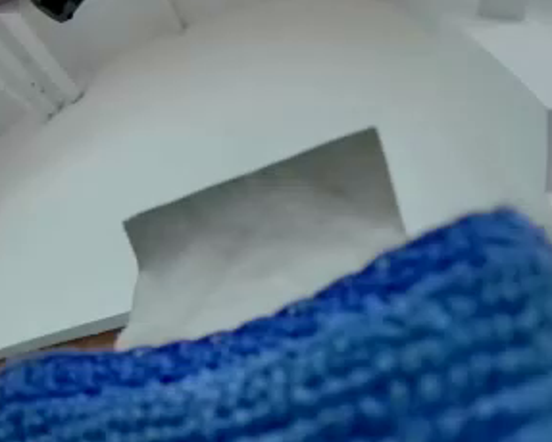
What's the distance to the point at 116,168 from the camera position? 100.0 cm
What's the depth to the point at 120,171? 98.0 cm
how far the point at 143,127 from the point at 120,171 20.1 cm
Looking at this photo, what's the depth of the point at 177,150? 93.5 cm
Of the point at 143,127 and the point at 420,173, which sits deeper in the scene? The point at 143,127
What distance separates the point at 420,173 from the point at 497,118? 31.2 cm
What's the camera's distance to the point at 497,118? 70.0 cm
